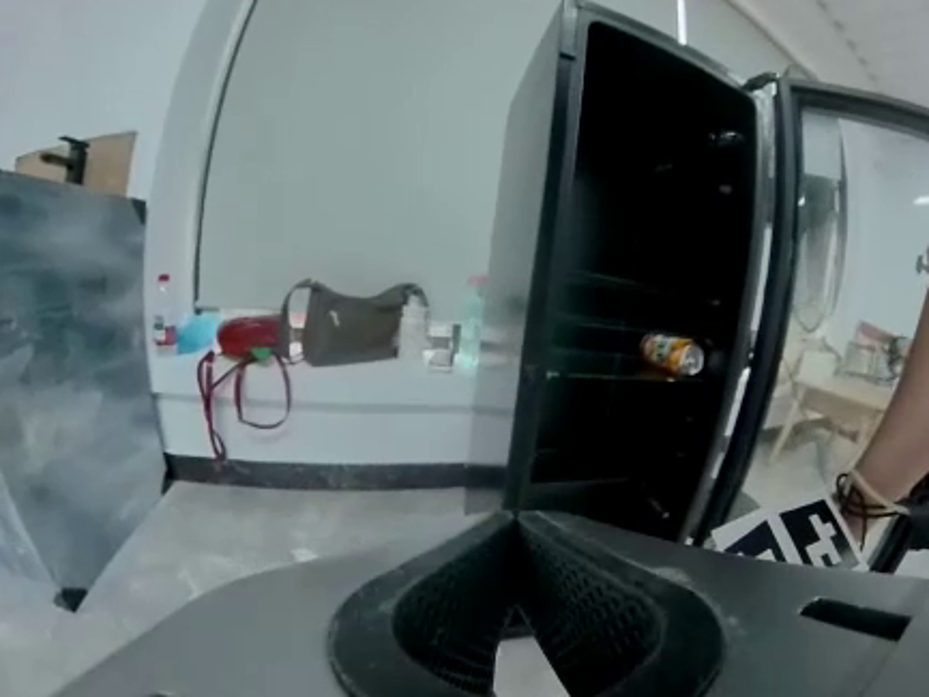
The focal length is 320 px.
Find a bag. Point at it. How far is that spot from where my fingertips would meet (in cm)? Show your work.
Where the fingertips would meet: pixel (527, 501), depth ≈ 11.0 cm
Bag: pixel (348, 331), depth ≈ 83.1 cm
Forward = object depth - fingertip depth = 83.1 - 11.0 = 72.1 cm
Right of the fingertips ≈ -43.4 cm
Down from the fingertips ≈ -11.0 cm
Total distance = sqrt(forward^2 + right^2 + down^2) = sqrt(72.1^2 + (-43.4)^2 + (-11.0)^2) = 84.9 cm
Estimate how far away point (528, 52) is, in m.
0.93
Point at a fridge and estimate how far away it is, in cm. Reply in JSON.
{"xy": [657, 189], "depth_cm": 62.1}
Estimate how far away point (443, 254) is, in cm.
102.0
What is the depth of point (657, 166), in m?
0.61
